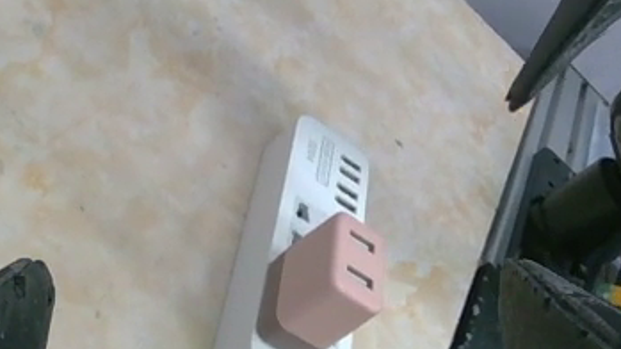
Q1. A graduated filter darkens the photo progressively toward its bottom edge. Which of the pink plug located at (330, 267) or the white power strip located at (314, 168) gets darkened more?
A. the white power strip
B. the pink plug
A1. B

Q2. Scanning upward from the bottom edge of the image, which of the pink plug or the white power strip do you hit first?
A. the white power strip
B. the pink plug
A2. B

